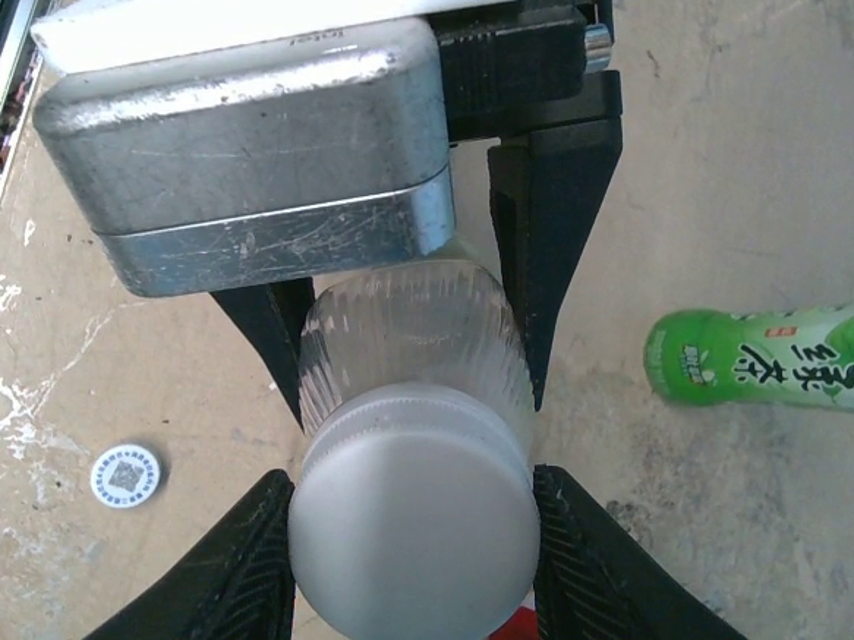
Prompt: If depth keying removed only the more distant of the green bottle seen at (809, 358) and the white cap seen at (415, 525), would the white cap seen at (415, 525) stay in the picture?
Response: yes

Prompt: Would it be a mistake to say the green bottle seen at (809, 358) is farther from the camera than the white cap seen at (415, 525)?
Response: no

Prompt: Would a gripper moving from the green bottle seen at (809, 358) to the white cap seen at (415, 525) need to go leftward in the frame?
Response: yes

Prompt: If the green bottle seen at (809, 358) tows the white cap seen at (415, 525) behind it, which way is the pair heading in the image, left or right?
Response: right

